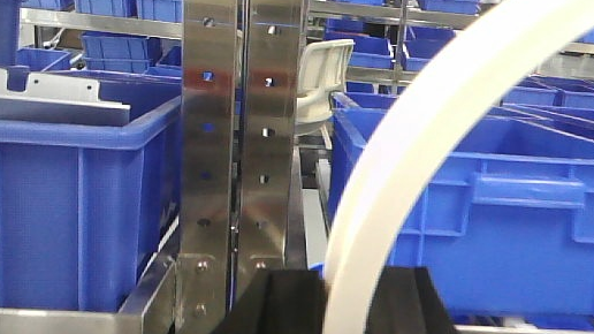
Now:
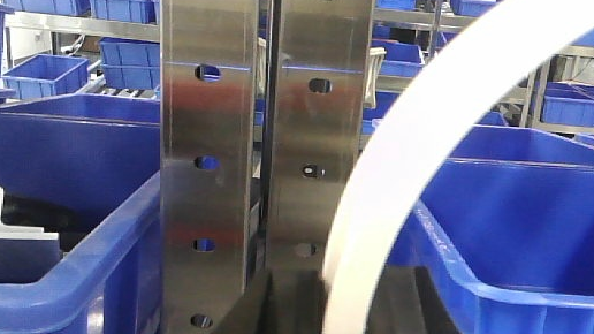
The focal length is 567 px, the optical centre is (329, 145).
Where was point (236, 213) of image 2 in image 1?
[225, 107]
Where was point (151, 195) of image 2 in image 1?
[169, 107]
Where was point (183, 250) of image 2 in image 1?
[194, 130]
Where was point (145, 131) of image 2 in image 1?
[150, 89]
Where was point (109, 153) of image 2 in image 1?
hidden
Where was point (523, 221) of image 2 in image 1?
hidden
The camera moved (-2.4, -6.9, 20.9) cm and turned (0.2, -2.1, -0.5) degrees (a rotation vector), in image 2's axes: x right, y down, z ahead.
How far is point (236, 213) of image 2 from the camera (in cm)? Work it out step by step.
Match in image 1: (225, 107)
Lens distortion: small
Corrected for the turn = (225, 107) rotated by (-0.2, 2.1, 0.5) degrees = (247, 108)
Parallax in y = 108 - 213 = -105 px
Pixels from centre = 108 - 145 = -37 px
Depth = (focal length · move down - pixels from centre · move ahead) / parallax = (567 · (-6.9) - (-37) · 20.9) / (-105) = (-3912.3 - (-773.3)) / (-105) = -3139 / (-105) = 29.9 cm
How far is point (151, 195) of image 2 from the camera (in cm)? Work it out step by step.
Match in image 1: (169, 107)
Lens distortion: small
Corrected for the turn = (169, 107) rotated by (-0.2, 2.1, 0.5) degrees = (192, 108)
Parallax in y = 108 - 195 = -87 px
Pixels from centre = 108 - 145 = -37 px
Depth = (focal length · move down - pixels from centre · move ahead) / parallax = (567 · (-6.9) - (-37) · 20.9) / (-87) = (-3912.3 - (-773.3)) / (-87) = -3139 / (-87) = 36.1 cm
